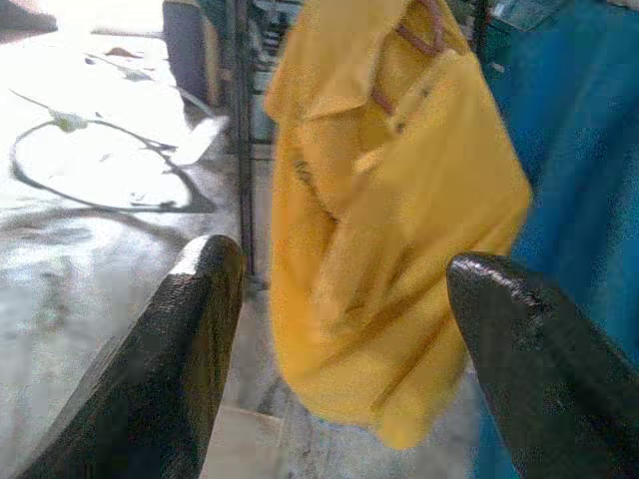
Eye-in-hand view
How far away does the spot at x=536, y=322 sit from the point where this was shot? Tell me briefly. -> 6.7 cm from the camera.
How far away does the spot at x=481, y=346 sit from the point where this was shot? Tell me briefly. -> 8.7 cm from the camera.
How far away does the spot at x=93, y=205 sit from the point where this was shot? Tell me briefly. -> 114.2 cm from the camera.
How far away does the spot at x=189, y=347 sit from the point where this was shot? Tell me briefly. -> 6.2 cm from the camera.
How far away does the spot at x=568, y=446 sit from the point where this was shot? Tell me briefly. -> 6.1 cm from the camera.
How far away does the spot at x=165, y=198 sit from the point where this was shot? Tell me briefly. -> 121.2 cm from the camera.
What's the distance from my viewpoint to the spot at x=87, y=211? Tell me briefly. -> It's roughly 111.9 cm from the lens.
